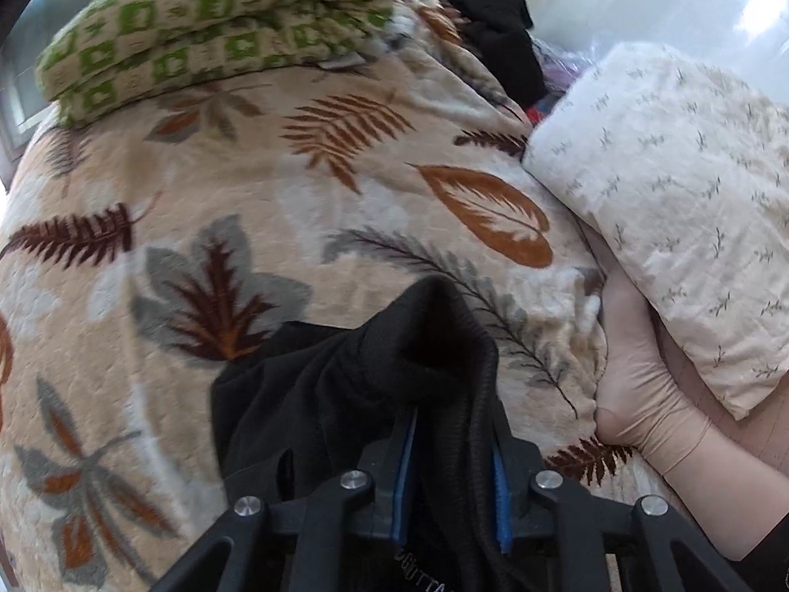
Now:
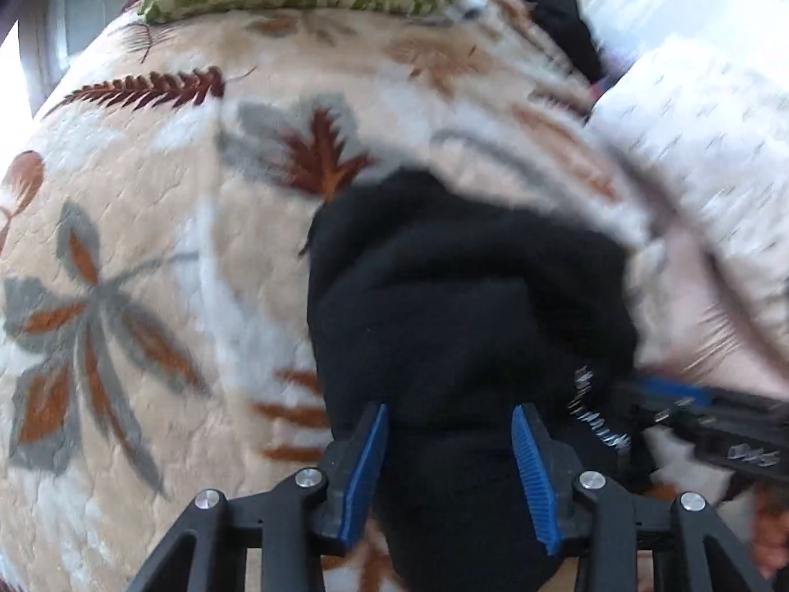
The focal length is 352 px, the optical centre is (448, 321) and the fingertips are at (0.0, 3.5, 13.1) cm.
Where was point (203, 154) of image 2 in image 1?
[124, 328]
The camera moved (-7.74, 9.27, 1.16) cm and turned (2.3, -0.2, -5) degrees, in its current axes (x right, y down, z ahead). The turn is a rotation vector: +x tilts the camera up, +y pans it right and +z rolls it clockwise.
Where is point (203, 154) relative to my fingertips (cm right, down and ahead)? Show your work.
Same point in image 1: (124, 328)
Lens distortion: too large to triangulate
Depth: about 15.8 cm
Right of the camera: about -15.0 cm
Down from the camera: about -10.2 cm
Offset = (right, down, depth) - fingertips = (-15.0, -10.2, 15.8) - (0.0, 3.5, 13.1) = (-15.0, -13.7, 2.7) cm
Between the fingers? no
